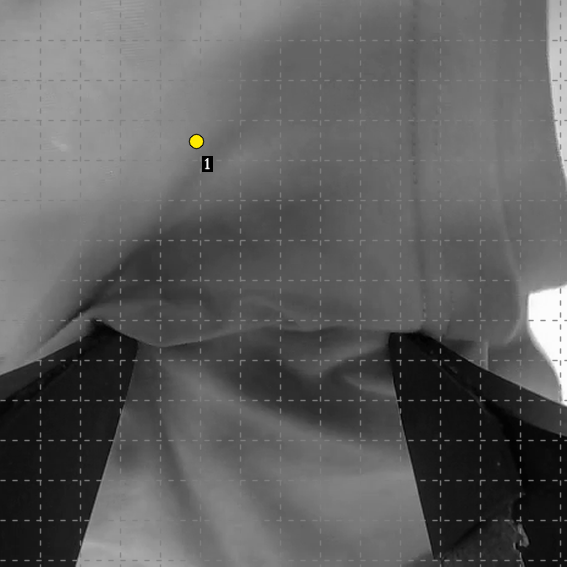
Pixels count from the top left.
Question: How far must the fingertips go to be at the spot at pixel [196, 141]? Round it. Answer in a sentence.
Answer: It's 6 cm.

